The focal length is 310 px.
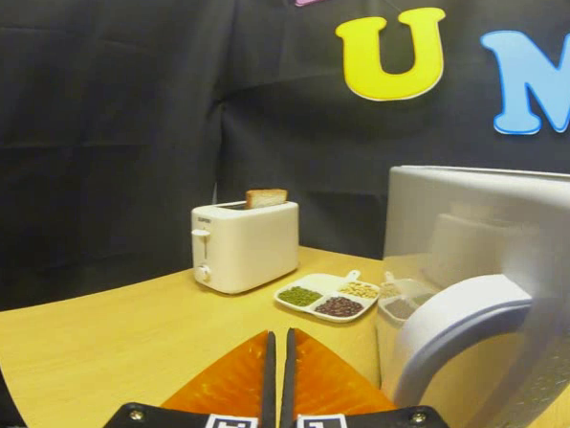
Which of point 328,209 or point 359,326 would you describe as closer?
point 359,326

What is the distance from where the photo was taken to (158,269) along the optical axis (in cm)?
89.4

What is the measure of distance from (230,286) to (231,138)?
0.65 meters

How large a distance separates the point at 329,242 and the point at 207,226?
16.72 inches

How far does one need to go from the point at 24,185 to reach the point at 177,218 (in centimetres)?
48.4

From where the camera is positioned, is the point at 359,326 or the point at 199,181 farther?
the point at 199,181

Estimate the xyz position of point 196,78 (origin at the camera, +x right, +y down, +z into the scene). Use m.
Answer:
(-0.289, -0.503, 0.905)

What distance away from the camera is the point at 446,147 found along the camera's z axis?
63.4 centimetres

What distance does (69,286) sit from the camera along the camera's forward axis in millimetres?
682

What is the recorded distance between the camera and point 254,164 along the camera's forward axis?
0.96m

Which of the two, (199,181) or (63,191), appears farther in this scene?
(199,181)

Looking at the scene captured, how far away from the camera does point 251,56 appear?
3.046ft

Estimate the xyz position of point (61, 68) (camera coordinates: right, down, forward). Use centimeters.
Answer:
(-59.0, -43.6, 57.8)

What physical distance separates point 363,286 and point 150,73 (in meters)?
0.86

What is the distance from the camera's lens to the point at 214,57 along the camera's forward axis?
0.94m

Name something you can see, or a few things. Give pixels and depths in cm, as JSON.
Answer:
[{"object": "wooden table", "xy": [97, 342], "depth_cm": 34.3}]

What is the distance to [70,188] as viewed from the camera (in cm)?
67.0

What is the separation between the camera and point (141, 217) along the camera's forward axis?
2.744ft
